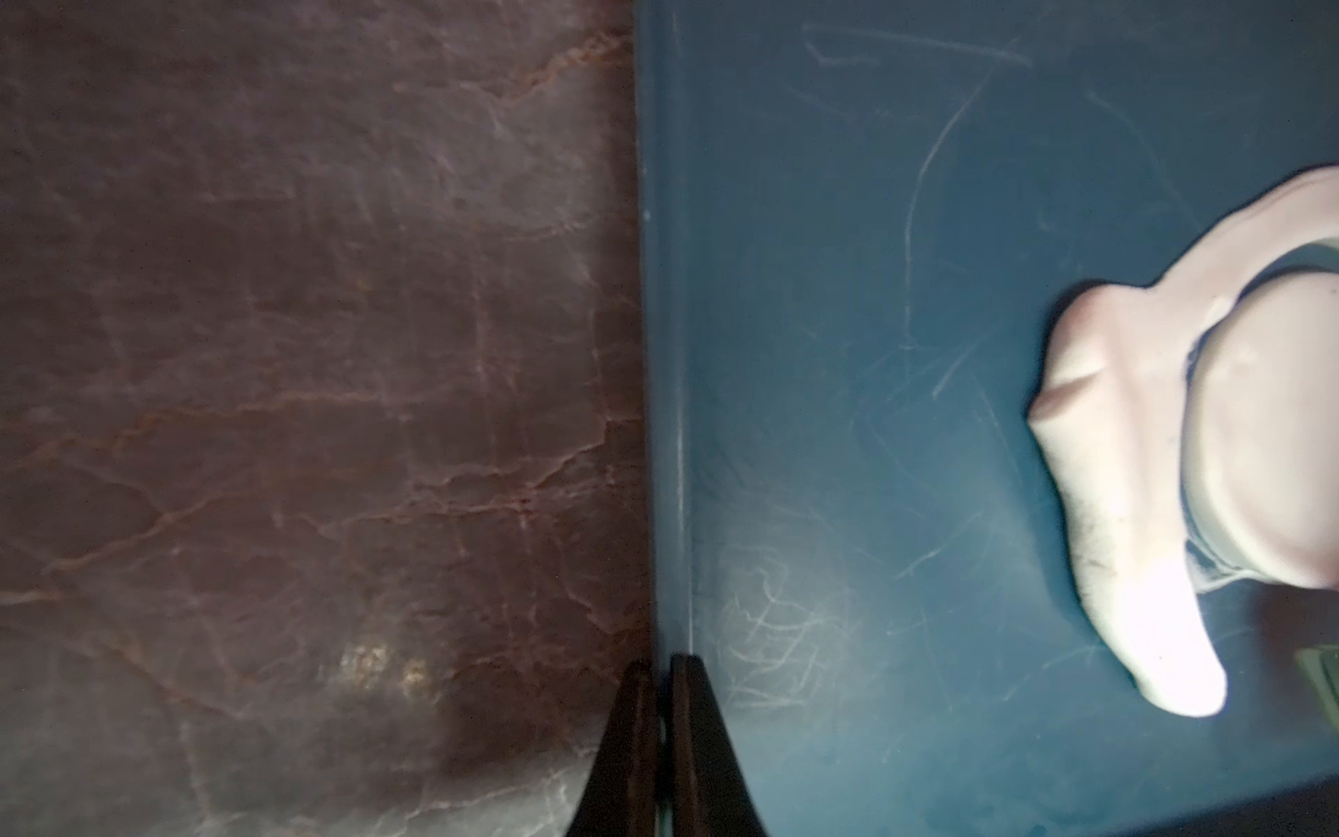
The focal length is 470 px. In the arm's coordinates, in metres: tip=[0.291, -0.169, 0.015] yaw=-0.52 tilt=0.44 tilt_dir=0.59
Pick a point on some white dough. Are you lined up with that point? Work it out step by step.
White dough: pixel (1115, 506)
Going straight down, the gripper lands at: (662, 672)
Error right in the picture ≈ 0.101 m
Error up in the picture ≈ 0.030 m
Picture right, in the arm's axes = (cos(yaw), sin(yaw)) = (cos(-0.52), sin(-0.52)) = (0.868, -0.497)
Picture up, in the arm's axes = (-sin(yaw), cos(yaw)) = (0.497, 0.868)
Move = error right × picture right + error up × picture up = 0.101 × (0.868, -0.497) + 0.030 × (0.497, 0.868) = (0.103, -0.024) m
Target = tip + move = (0.291, -0.169) + (0.103, -0.024) = (0.394, -0.193) m
Length of the move = √(0.103² + (-0.024)²) = 0.106 m
Lined up (within 0.02 m)? 0.106 ≥ 0.02, so no
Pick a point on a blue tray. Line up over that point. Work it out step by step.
Blue tray: pixel (832, 290)
Going straight down, the gripper lands at: (662, 672)
Error right in the picture ≈ 0.034 m
Error up in the picture ≈ 0.074 m
Picture right, in the arm's axes = (cos(yaw), sin(yaw)) = (cos(-0.52), sin(-0.52)) = (0.868, -0.497)
Picture up, in the arm's axes = (-sin(yaw), cos(yaw)) = (0.497, 0.868)
Move = error right × picture right + error up × picture up = 0.034 × (0.868, -0.497) + 0.074 × (0.497, 0.868) = (0.066, 0.047) m
Target = tip + move = (0.291, -0.169) + (0.066, 0.047) = (0.357, -0.122) m
Length of the move = √(0.066² + 0.047²) = 0.081 m
Lined up before the move (within 0.02 m)? 0.081 ≥ 0.02, so no
